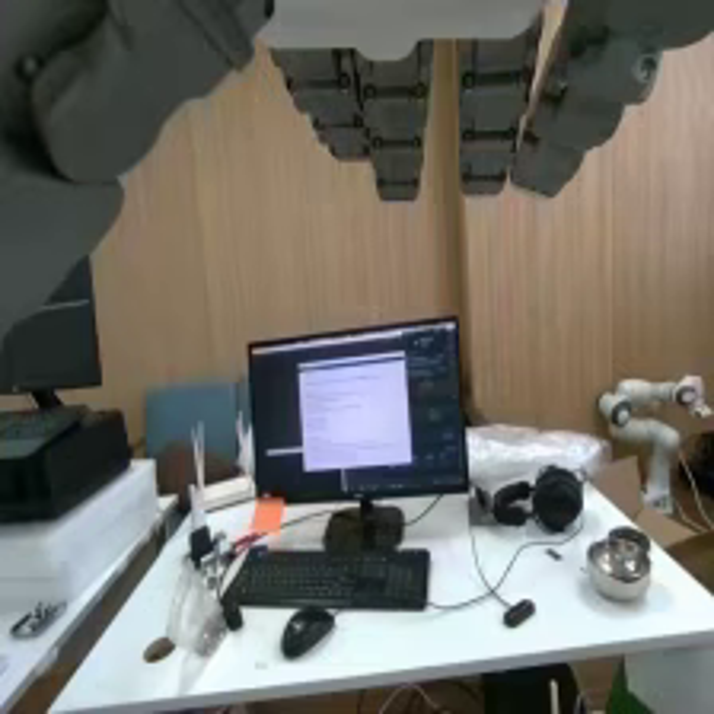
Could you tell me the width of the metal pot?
10.6 centimeters wide.
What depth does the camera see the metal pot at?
It's roughly 83.0 centimeters from the lens.
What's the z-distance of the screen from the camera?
About 110.5 centimeters.
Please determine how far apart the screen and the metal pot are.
Just about 61.3 centimeters.
